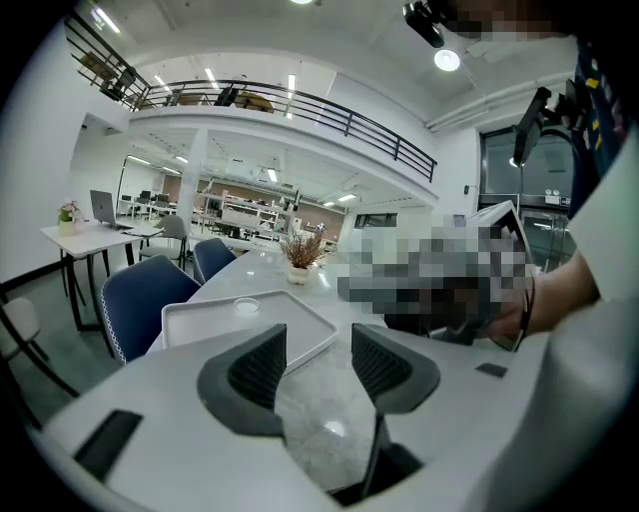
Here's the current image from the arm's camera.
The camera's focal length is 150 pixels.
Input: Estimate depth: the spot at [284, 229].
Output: roughly 121.4 inches
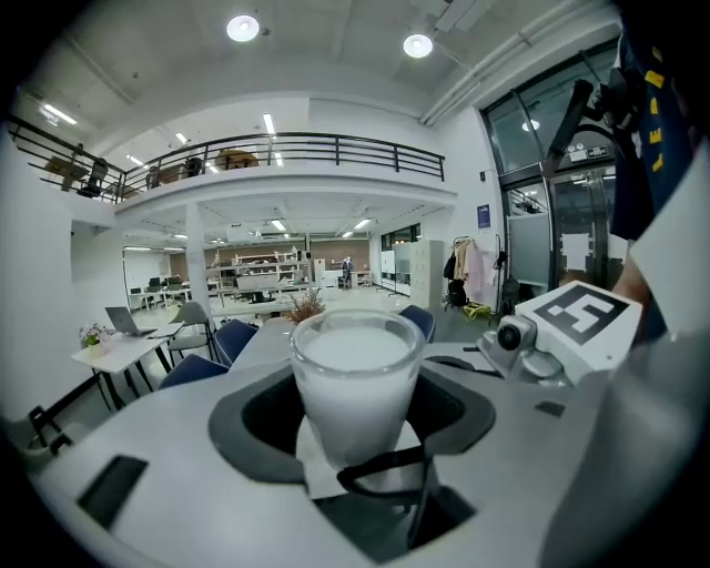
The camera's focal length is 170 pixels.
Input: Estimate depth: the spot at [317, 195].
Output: roughly 113.0 inches
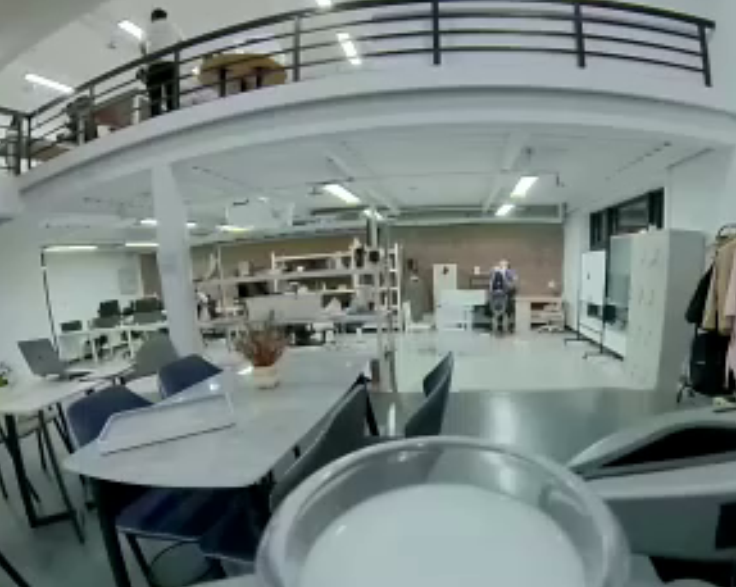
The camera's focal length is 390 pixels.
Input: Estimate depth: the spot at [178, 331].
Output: roughly 154.8 inches
